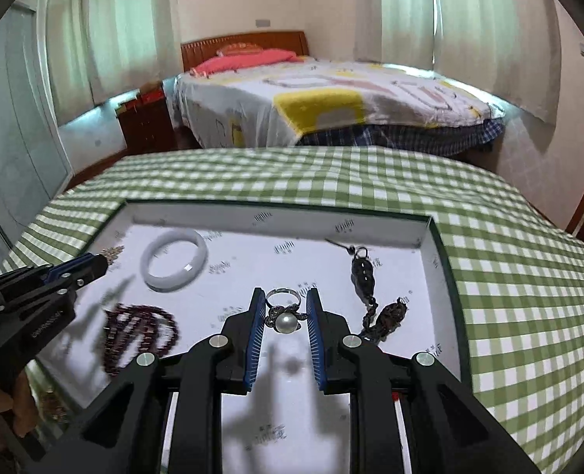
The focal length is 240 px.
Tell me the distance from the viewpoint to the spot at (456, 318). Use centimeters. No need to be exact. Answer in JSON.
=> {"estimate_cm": 12}
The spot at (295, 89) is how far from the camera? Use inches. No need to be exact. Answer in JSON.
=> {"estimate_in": 19}
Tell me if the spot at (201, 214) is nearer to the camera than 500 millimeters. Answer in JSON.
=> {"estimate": true}
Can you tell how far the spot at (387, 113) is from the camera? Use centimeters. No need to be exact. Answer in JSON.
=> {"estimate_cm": 53}
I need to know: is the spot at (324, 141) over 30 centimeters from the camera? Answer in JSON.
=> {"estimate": true}
